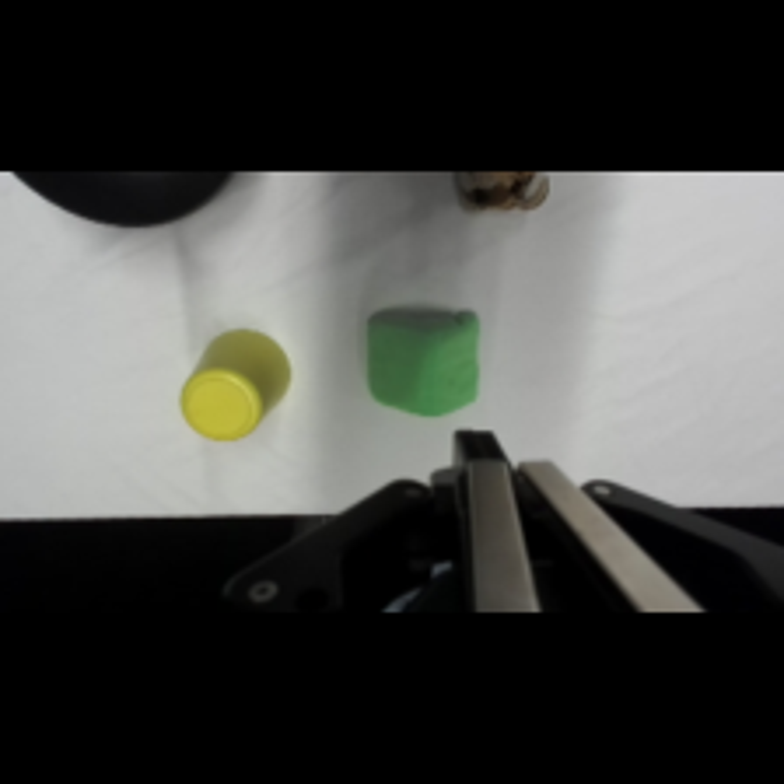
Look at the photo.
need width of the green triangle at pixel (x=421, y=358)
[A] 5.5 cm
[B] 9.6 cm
B

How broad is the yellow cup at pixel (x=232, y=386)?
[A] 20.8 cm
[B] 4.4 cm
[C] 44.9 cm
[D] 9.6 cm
D

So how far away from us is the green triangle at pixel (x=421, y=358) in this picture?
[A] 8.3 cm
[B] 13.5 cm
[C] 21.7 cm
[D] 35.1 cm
D

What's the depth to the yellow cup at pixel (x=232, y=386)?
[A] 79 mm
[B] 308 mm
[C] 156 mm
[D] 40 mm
B

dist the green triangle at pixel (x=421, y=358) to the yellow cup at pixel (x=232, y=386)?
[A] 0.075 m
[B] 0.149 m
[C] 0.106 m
B

